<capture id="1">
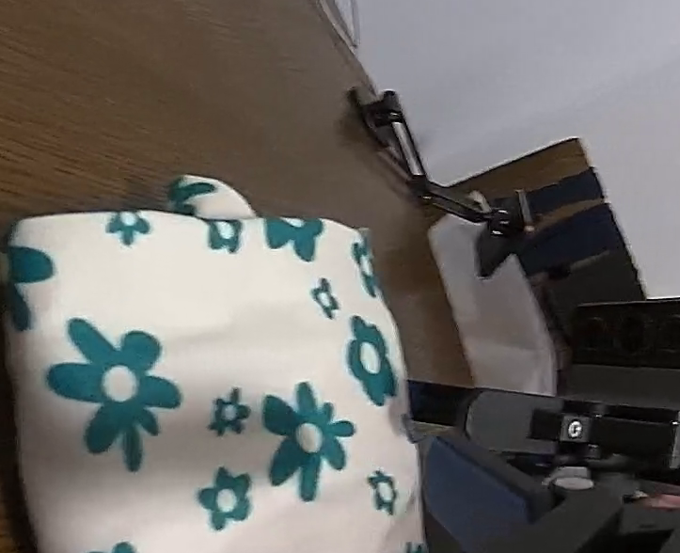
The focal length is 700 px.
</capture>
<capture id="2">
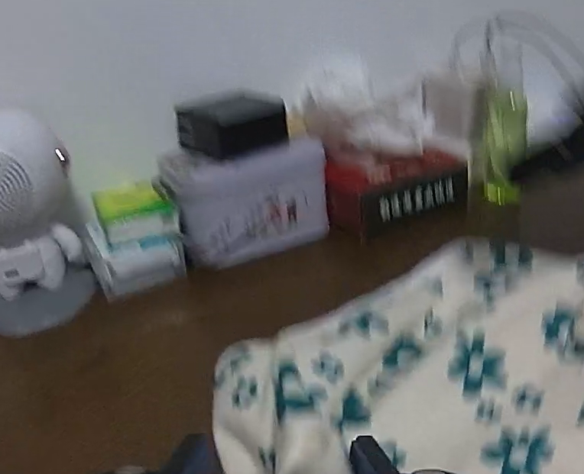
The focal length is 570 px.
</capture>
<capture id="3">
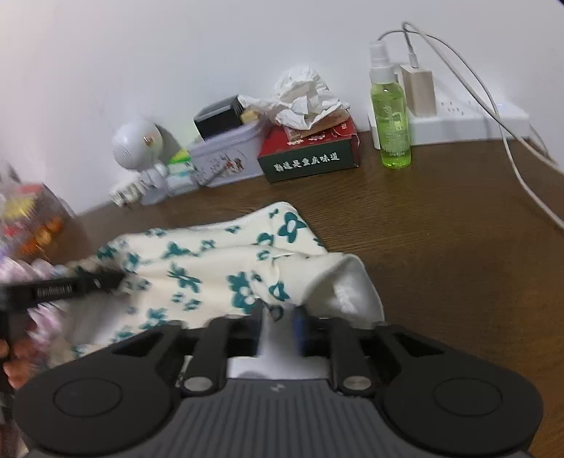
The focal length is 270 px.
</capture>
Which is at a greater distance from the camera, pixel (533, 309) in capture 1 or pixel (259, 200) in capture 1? pixel (533, 309) in capture 1
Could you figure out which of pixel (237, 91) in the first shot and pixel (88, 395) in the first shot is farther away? pixel (237, 91) in the first shot
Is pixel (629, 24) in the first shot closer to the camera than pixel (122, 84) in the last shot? no
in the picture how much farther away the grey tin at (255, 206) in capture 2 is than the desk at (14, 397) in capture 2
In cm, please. 9.5
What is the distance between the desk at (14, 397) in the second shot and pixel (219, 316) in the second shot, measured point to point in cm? 12.4
